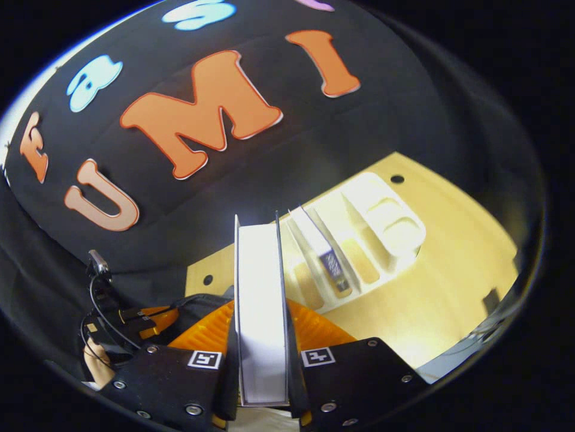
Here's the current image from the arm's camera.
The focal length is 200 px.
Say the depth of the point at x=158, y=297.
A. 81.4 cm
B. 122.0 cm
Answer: A
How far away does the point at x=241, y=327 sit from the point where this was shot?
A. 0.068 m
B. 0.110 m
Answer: B
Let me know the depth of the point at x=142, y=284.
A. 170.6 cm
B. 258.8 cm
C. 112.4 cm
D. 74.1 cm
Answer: D
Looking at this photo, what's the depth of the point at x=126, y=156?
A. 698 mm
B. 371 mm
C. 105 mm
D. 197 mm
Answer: B
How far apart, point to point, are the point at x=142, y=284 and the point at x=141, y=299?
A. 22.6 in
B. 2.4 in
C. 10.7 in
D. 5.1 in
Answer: D
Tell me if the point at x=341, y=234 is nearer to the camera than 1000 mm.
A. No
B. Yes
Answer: B
